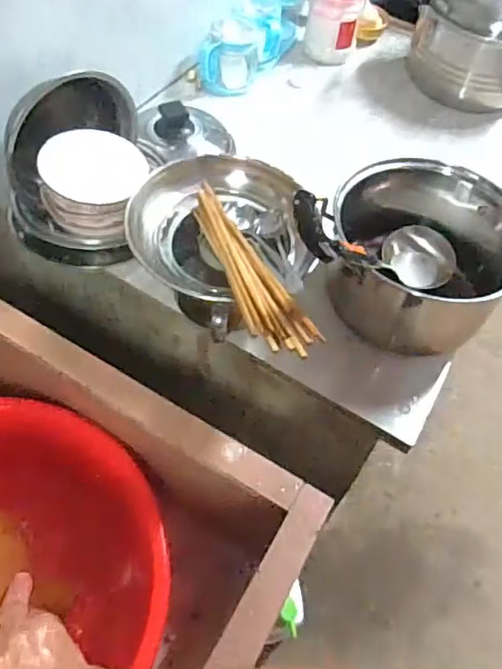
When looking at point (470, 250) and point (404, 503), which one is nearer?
point (470, 250)

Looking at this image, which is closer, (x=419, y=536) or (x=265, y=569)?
(x=265, y=569)

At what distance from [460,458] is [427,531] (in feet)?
0.65

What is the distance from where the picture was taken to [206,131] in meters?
0.87

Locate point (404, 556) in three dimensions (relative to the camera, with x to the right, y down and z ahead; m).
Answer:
(0.362, 0.520, 1.406)

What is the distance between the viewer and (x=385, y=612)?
4.229 ft

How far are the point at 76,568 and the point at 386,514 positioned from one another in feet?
3.04

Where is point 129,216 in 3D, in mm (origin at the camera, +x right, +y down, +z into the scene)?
(-132, -129, 619)

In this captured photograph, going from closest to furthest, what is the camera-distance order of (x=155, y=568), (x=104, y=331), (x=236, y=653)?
1. (x=236, y=653)
2. (x=155, y=568)
3. (x=104, y=331)

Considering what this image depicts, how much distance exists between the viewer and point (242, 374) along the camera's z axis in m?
0.74

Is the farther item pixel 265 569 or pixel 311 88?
pixel 311 88

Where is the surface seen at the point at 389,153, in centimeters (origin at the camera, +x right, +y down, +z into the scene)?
(22.6, -29.8, 92.3)

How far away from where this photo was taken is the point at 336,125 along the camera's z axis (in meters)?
0.96

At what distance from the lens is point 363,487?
1487 millimetres

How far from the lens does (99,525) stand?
0.72m

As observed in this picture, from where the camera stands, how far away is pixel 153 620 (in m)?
0.59

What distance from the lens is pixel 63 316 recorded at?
0.89 m

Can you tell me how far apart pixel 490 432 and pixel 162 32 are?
1204 mm

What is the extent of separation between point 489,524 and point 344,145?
0.98 meters

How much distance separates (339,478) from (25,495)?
40.0cm

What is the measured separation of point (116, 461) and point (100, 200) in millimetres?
310

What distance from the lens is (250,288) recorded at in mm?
563

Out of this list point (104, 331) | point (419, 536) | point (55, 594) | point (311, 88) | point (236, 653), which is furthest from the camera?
point (419, 536)
